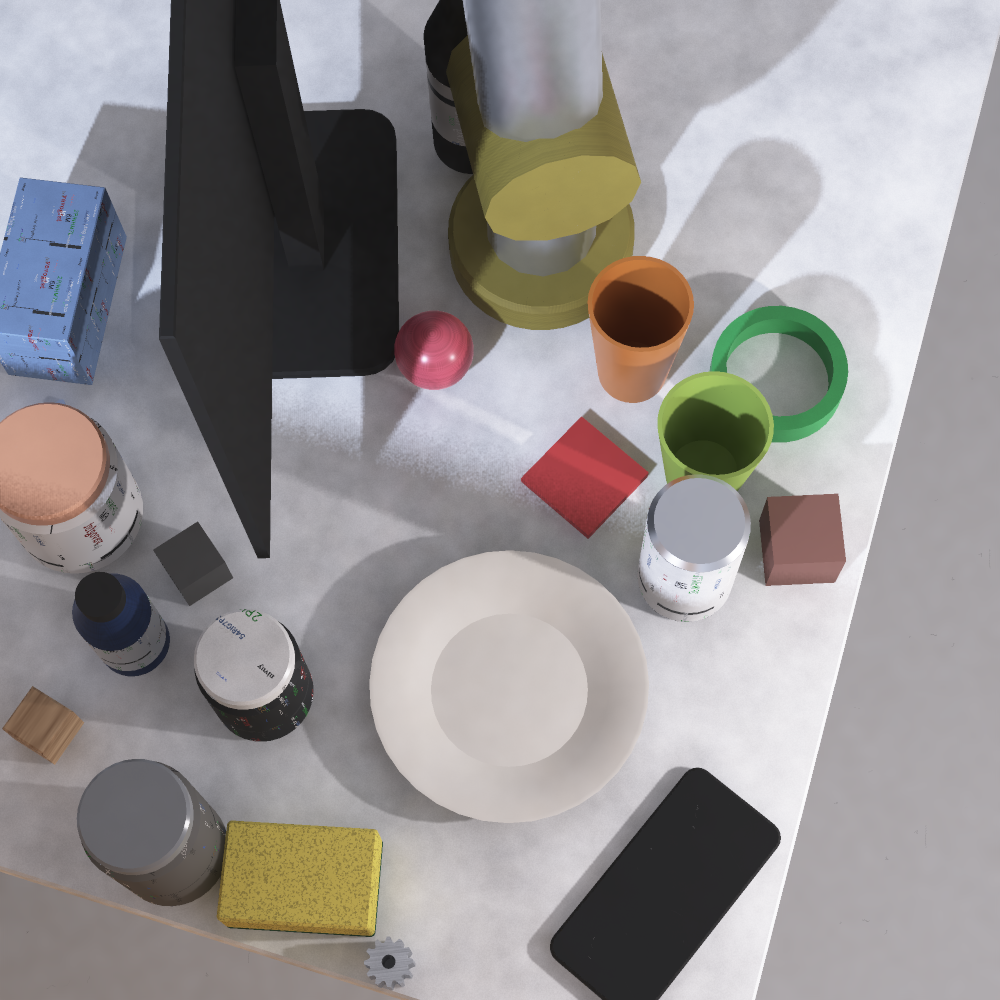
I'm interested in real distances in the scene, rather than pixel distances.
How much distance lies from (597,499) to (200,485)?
0.283 metres

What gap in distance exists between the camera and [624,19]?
1441 mm

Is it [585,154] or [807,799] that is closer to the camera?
[585,154]

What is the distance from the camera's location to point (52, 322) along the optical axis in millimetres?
1276

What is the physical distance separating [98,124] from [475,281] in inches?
13.06

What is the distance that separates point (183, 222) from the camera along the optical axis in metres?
0.917

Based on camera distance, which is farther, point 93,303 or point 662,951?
point 93,303

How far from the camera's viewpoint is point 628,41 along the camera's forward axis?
4.705 feet

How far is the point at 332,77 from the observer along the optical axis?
1.427 meters

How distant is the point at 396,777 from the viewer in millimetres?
1240

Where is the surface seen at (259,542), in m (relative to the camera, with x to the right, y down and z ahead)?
(-0.153, 0.027, 1.172)

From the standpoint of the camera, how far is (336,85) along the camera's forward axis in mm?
1425

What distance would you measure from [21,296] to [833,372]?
574mm

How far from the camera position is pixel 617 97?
141.7 cm

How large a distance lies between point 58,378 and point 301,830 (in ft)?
1.272

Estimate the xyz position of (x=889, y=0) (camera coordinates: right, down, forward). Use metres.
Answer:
(0.305, -0.391, 1.443)

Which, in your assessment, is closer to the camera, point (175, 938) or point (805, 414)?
point (805, 414)

